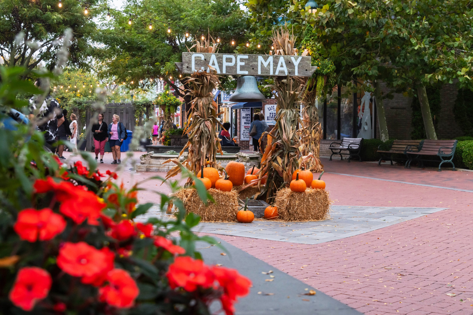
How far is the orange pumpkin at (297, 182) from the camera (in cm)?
746.1
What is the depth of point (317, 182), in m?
7.734
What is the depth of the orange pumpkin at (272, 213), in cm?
773.8
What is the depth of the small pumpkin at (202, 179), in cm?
716.0
